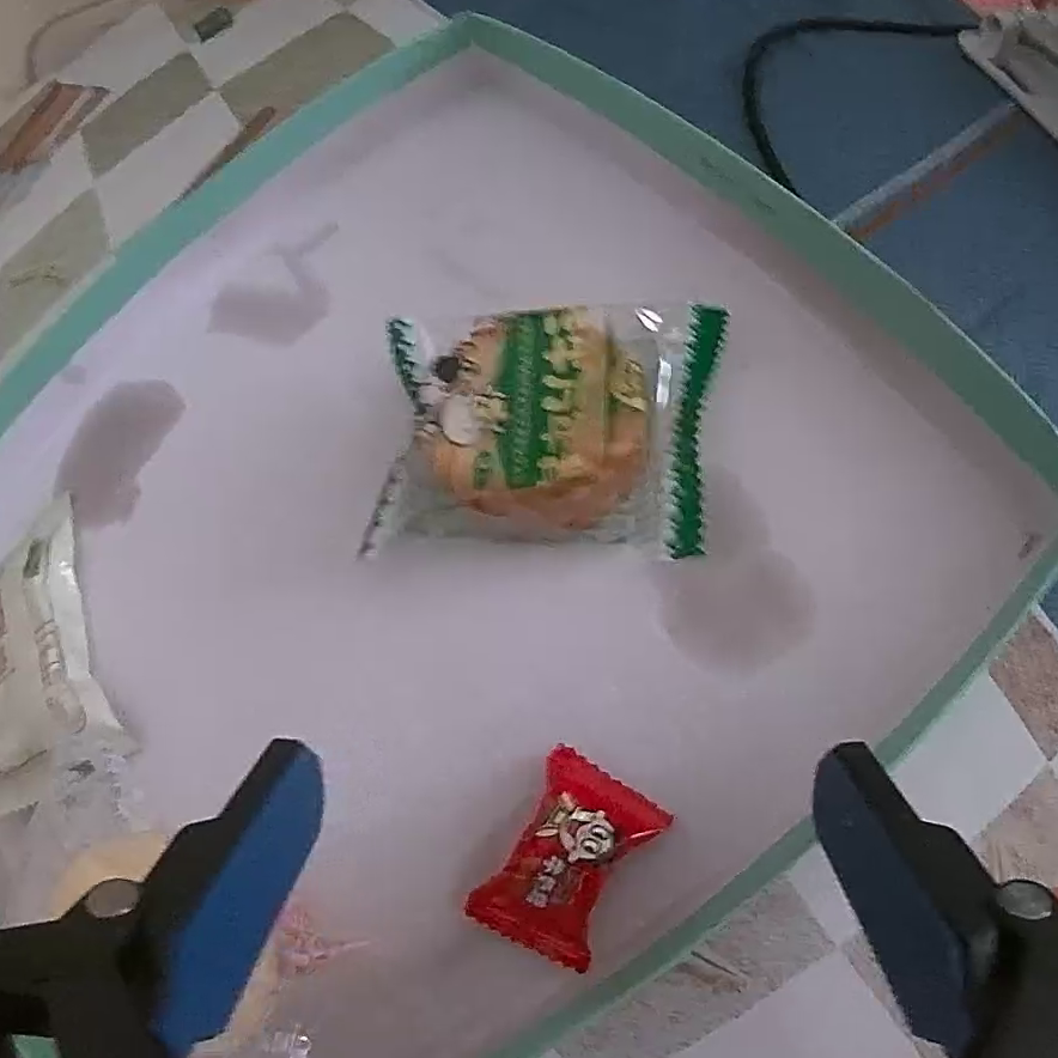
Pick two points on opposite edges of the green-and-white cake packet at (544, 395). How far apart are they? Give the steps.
Physical size: about 5.4 cm
Edges: (542, 544), (546, 308)
Size in the image = sqrt((546 - 542)^2 + (544 - 308)^2) = 236 px
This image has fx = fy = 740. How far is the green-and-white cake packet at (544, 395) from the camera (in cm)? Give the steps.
Depth = focal length * physical size / size in the image = 740 * 5.4 / 236 = 16.9 cm
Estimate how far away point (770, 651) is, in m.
0.16
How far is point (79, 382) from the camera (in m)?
0.20
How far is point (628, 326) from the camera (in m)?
0.16
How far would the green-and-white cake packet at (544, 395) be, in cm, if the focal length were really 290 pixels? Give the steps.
Depth = focal length * physical size / size in the image = 290 * 5.4 / 236 = 6.6 cm
